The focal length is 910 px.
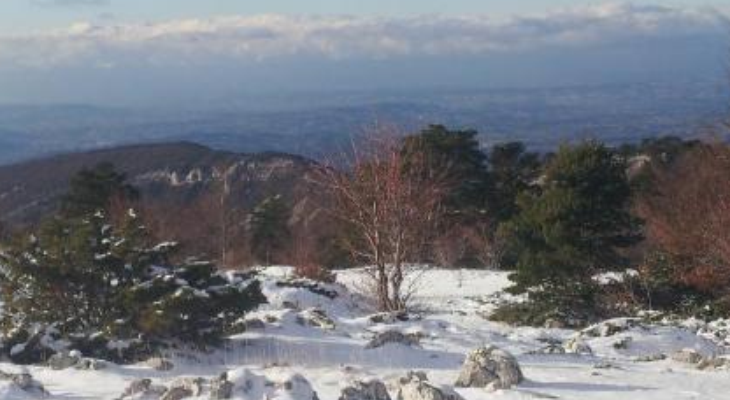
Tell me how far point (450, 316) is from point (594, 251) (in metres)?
4.01

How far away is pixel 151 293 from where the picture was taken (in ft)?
39.3

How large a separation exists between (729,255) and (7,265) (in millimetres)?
10870

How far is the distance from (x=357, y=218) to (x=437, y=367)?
7.69 meters

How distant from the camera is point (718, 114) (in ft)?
91.6

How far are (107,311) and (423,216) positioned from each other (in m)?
9.29

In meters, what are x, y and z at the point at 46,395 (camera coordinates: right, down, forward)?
(-3.41, 2.10, 9.67)

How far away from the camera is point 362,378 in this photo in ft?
34.7

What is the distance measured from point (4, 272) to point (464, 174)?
25.8 metres

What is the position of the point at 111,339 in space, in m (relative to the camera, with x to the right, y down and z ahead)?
(-3.34, 1.84, 11.91)

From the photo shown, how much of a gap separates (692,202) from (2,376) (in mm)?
18666

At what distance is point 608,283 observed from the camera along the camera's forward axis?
22.8 m

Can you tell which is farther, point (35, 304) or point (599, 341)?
point (599, 341)

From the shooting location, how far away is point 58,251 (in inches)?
477

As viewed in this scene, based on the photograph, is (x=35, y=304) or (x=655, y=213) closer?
(x=35, y=304)

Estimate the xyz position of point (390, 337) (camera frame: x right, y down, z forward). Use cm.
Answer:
(36, 203, 1367)

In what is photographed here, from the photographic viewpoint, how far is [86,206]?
26.2m

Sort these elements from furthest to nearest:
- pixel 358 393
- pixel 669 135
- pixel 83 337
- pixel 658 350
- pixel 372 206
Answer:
pixel 669 135 > pixel 372 206 > pixel 658 350 > pixel 83 337 > pixel 358 393

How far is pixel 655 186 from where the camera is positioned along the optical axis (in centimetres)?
3121

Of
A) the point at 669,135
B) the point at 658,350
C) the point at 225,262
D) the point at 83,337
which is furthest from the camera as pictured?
the point at 669,135

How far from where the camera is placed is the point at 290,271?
78.9 feet

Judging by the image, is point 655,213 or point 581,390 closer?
point 581,390

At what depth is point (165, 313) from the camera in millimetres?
11626
